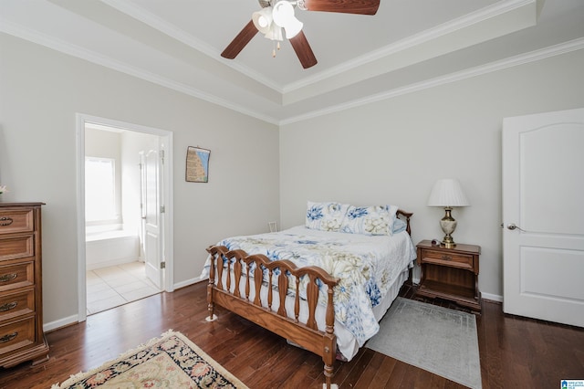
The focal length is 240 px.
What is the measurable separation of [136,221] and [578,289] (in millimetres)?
6402

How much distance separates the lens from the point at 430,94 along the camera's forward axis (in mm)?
3209

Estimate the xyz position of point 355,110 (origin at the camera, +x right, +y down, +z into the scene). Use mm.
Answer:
(1036, -1379, 3871)

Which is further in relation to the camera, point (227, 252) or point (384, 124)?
point (384, 124)

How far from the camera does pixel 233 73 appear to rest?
3227mm

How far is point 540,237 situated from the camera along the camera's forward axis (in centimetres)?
238

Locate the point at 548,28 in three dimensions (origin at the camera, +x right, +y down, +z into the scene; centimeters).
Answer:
(238, -153, 219)

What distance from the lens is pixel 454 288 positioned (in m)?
2.88

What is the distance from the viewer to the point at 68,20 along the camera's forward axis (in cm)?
202

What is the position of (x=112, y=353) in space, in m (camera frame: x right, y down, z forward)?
(-1.46, 1.30, 1.93)

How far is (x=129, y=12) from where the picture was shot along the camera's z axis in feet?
7.39

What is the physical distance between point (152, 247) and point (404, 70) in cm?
414

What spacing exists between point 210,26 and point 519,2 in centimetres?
300

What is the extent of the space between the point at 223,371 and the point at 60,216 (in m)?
2.16

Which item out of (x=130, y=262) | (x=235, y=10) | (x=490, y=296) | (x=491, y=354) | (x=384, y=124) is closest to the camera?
(x=491, y=354)

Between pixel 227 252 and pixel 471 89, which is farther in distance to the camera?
pixel 471 89

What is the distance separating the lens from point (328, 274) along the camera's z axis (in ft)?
5.49

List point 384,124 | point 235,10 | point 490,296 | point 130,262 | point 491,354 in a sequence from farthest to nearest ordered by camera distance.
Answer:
point 130,262
point 384,124
point 490,296
point 235,10
point 491,354

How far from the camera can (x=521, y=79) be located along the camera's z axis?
2676 mm

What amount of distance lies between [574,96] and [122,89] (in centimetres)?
489

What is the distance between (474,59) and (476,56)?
0.26 feet

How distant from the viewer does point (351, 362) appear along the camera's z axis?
71.7 inches

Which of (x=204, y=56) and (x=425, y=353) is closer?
(x=425, y=353)
